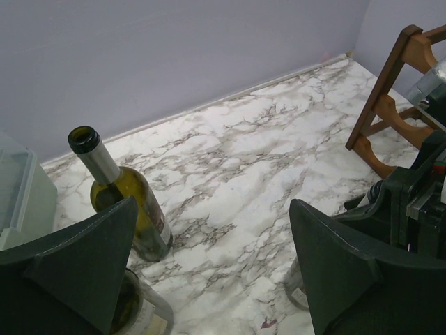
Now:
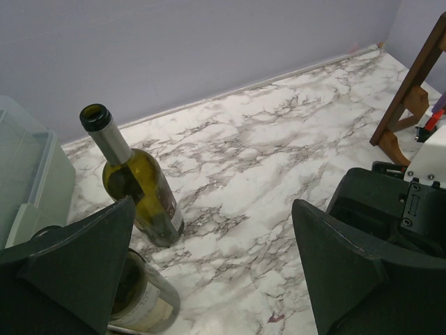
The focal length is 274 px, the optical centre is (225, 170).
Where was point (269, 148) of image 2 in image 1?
[251, 157]
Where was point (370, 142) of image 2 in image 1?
[346, 146]
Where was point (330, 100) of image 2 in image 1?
[306, 108]
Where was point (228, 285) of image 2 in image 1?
[220, 294]
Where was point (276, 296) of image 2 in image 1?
[267, 301]
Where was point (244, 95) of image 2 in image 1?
[224, 106]
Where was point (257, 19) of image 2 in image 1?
[233, 33]
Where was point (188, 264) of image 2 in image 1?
[179, 276]
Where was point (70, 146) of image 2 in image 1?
[50, 164]
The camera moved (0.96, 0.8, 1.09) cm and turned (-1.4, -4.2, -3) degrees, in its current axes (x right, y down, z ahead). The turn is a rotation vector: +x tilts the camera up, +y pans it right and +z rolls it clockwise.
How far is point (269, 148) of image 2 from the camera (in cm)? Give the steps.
Match in image 1: (251, 157)
Lens distortion: small
Without the rotation = (251, 157) rotated by (1.4, 4.2, 3) degrees = (272, 152)
Parallax in y = 152 - 148 = 4 px, too small to triangulate
Depth: about 59.3 cm
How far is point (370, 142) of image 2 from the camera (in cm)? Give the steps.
Match in image 1: (346, 146)
Lens distortion: small
Without the rotation = (346, 146) rotated by (1.4, 4.2, 3) degrees = (372, 145)
Parallax in y = 145 - 142 = 3 px, too small to triangulate
Depth: about 58.2 cm
